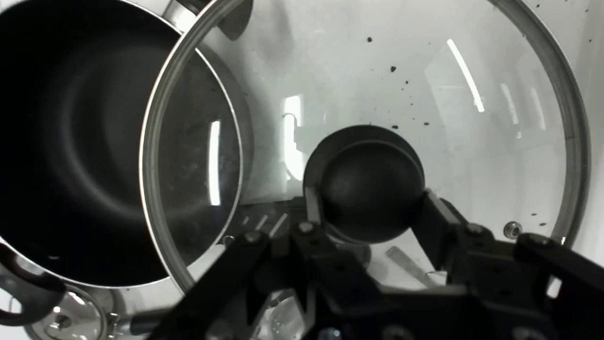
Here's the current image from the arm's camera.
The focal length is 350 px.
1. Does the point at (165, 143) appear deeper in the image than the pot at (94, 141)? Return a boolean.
false
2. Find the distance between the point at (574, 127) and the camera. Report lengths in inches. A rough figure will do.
About 7 in from the camera.
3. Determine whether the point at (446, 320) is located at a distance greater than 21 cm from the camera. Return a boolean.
false
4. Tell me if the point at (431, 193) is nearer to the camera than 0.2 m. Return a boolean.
true
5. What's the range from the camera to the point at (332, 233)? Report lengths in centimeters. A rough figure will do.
Approximately 16 cm.
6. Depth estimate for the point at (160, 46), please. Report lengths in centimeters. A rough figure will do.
Depth: 36 cm.
